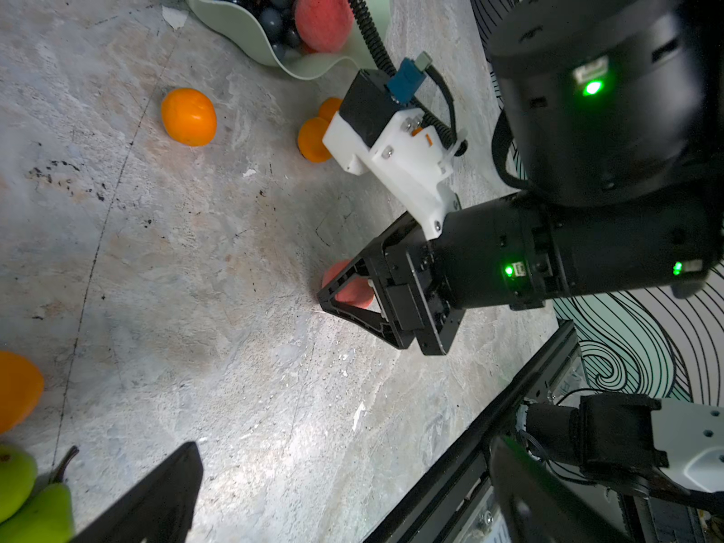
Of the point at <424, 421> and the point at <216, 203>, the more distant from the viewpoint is the point at <424, 421>.
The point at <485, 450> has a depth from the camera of 0.355 m.
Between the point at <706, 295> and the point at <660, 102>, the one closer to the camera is the point at <660, 102>.
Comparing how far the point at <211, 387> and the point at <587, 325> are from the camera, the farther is the point at <587, 325>.
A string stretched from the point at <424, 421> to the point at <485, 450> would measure 0.107 m.
